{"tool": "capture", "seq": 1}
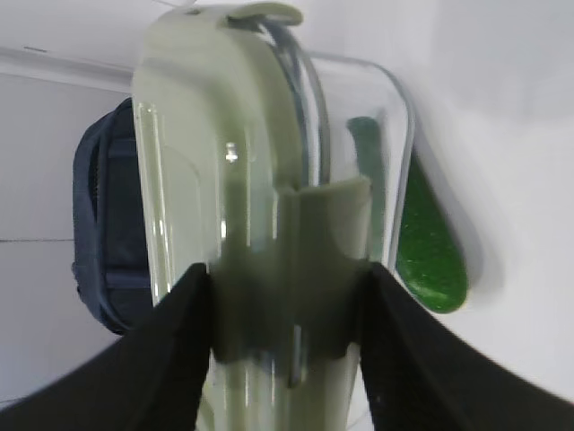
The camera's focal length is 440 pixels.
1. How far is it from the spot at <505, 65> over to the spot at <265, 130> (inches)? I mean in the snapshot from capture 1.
10.0
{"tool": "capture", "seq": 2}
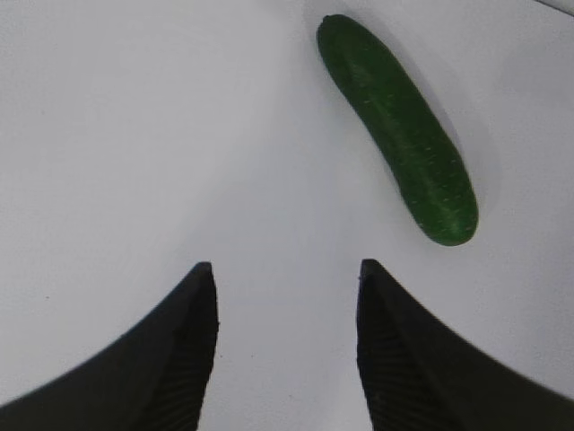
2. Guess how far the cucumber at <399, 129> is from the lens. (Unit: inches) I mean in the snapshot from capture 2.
10.7
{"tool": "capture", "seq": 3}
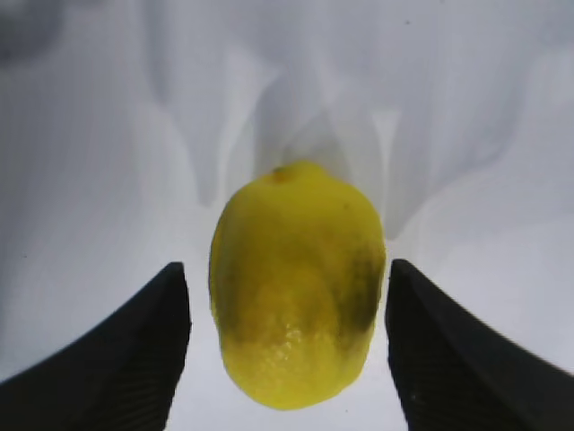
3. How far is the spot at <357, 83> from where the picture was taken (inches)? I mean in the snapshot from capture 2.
10.8
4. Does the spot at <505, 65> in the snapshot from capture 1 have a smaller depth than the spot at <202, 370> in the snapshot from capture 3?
No.
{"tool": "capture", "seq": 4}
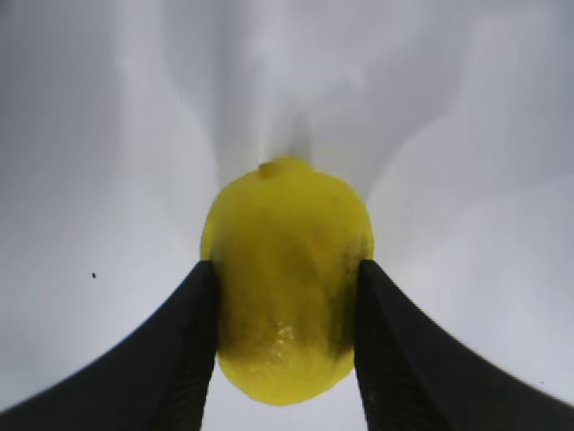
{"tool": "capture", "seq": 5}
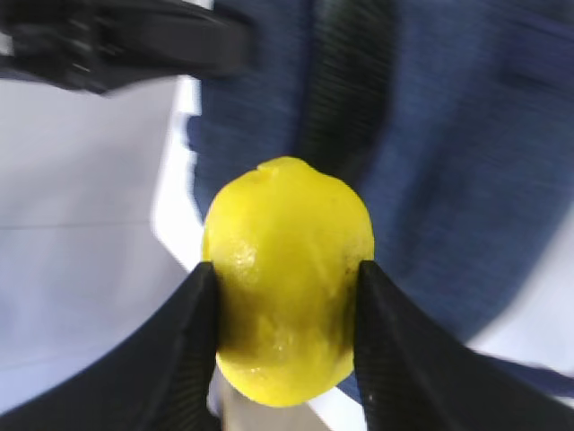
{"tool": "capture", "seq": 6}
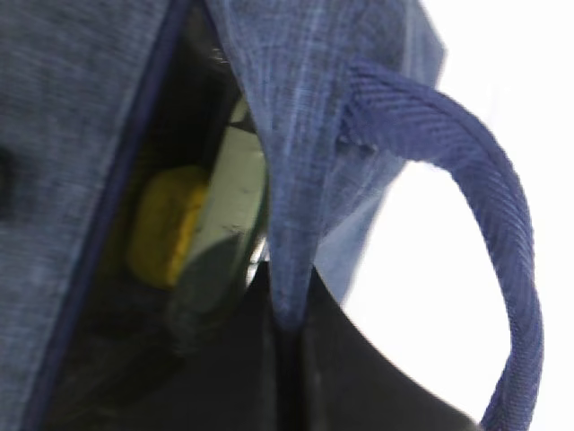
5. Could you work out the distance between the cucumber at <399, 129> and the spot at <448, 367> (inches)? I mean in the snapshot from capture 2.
8.5
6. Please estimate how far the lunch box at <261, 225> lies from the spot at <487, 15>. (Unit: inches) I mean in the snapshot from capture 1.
10.8
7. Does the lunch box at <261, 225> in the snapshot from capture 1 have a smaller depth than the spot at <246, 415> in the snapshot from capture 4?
Yes.
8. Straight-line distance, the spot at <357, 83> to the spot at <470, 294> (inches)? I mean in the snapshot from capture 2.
7.0
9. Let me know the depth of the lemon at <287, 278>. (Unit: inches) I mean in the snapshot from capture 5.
4.1
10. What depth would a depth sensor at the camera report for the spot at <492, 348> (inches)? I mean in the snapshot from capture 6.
11.2
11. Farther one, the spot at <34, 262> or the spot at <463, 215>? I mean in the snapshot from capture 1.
spot at <34, 262>
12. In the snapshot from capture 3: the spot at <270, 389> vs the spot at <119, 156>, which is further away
spot at <119, 156>
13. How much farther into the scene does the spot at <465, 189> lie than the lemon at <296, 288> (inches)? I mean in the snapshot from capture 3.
0.9
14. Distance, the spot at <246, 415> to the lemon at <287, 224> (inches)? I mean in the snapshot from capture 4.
4.7
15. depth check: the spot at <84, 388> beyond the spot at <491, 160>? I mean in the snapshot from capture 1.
No.
